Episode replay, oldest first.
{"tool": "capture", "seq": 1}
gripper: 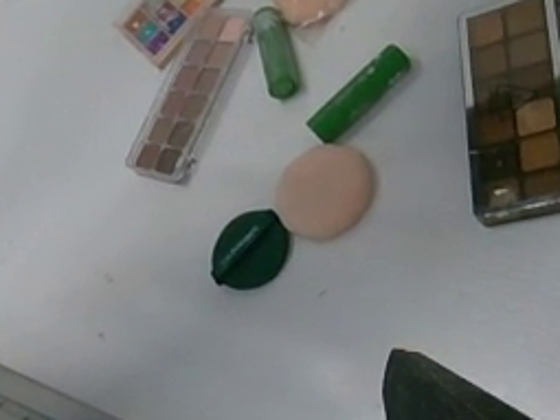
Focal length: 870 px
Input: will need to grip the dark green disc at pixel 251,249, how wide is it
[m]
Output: The breadth of the dark green disc at pixel 251,249 is about 0.048 m.
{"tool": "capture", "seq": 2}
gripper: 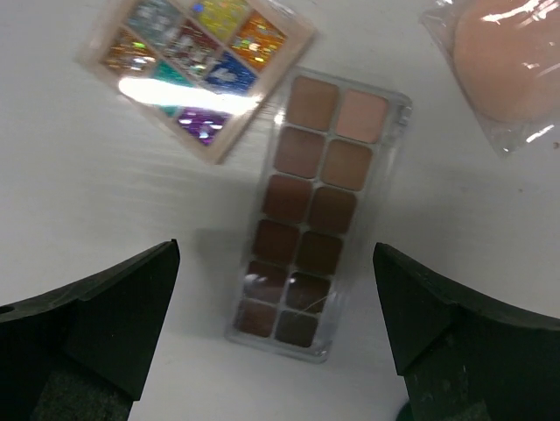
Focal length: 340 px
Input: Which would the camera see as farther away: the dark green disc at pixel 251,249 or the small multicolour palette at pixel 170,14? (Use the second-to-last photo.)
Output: Measured from the camera, the farther of the dark green disc at pixel 251,249 and the small multicolour palette at pixel 170,14 is the small multicolour palette.
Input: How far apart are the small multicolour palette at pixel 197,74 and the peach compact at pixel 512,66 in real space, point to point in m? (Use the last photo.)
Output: The small multicolour palette at pixel 197,74 and the peach compact at pixel 512,66 are 0.129 m apart.
